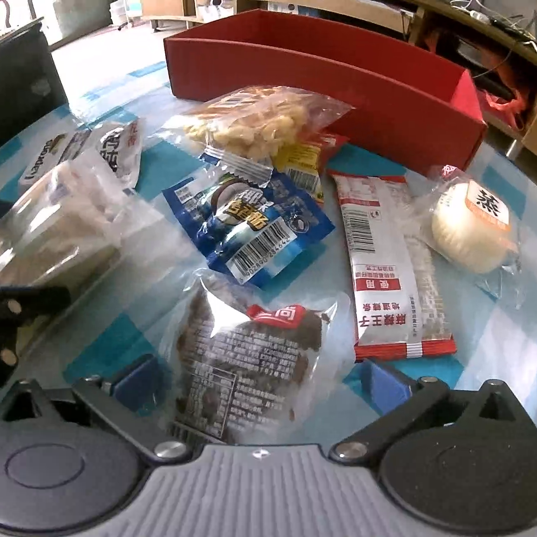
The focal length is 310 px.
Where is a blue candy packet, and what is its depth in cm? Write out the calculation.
Position in the image: (242, 213)
Endpoints: (198, 249), (290, 179)
Size in pixels = √((290 − 198)² + (249 − 179)²) = 116 px
Real size ≈ 6.8 cm
Distance from the camera = focal length × real size / size in pixels = 310 × 6.8 / 116 = 18.2 cm
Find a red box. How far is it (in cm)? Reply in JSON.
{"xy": [417, 114], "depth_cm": 17.5}
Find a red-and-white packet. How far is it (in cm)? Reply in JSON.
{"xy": [400, 317], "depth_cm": 15.1}
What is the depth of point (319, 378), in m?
0.140
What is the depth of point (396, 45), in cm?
25.1
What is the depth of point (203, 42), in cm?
19.7
